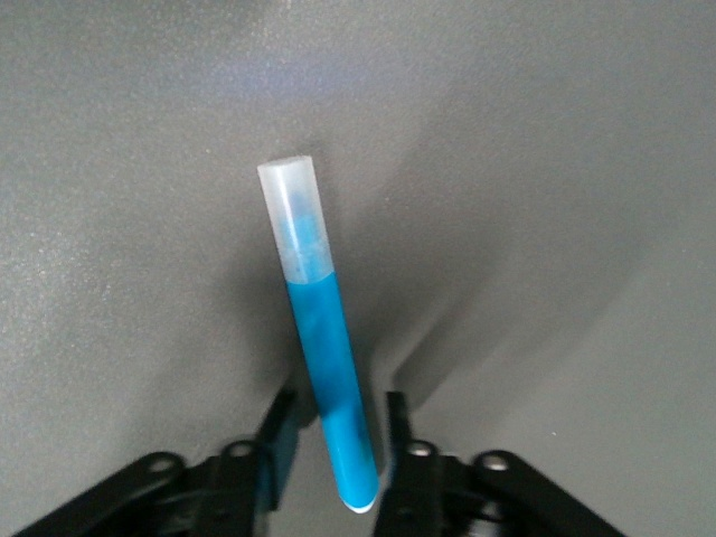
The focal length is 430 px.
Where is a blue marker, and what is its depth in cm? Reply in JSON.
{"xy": [289, 185], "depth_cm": 11.7}
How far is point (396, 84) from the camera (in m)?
0.124
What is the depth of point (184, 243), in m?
0.129
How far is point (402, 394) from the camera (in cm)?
15.4
